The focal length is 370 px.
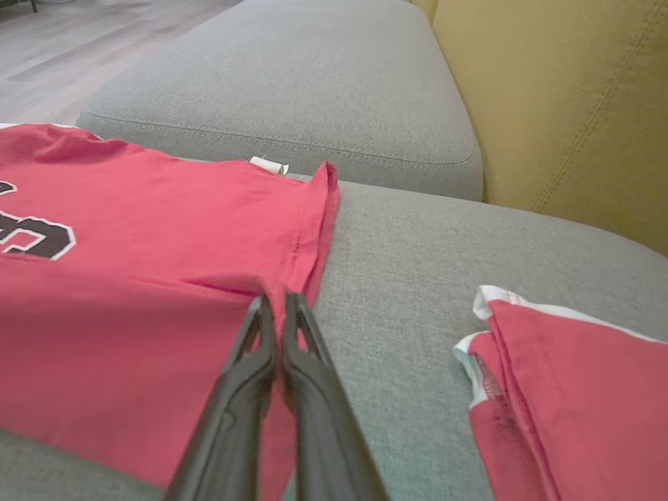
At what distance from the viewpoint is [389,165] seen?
453 millimetres

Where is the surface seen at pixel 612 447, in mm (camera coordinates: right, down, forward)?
(90, 64, 127)

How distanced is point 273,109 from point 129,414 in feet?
1.360

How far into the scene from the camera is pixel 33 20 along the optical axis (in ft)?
6.723

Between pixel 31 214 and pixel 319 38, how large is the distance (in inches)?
23.97

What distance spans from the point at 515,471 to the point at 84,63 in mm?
2047

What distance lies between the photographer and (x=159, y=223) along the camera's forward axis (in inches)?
8.64

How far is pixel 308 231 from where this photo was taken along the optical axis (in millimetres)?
228

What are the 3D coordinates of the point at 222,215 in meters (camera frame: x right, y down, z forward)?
(-0.073, -0.023, 0.240)

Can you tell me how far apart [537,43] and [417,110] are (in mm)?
146

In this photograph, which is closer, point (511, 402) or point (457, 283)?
point (511, 402)

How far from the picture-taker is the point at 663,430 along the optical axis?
0.134 m

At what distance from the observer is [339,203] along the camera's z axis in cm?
28.7

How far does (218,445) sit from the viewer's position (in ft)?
0.190

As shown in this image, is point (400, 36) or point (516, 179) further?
point (400, 36)

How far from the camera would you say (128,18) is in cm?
222.3

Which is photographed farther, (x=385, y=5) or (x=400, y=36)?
(x=385, y=5)
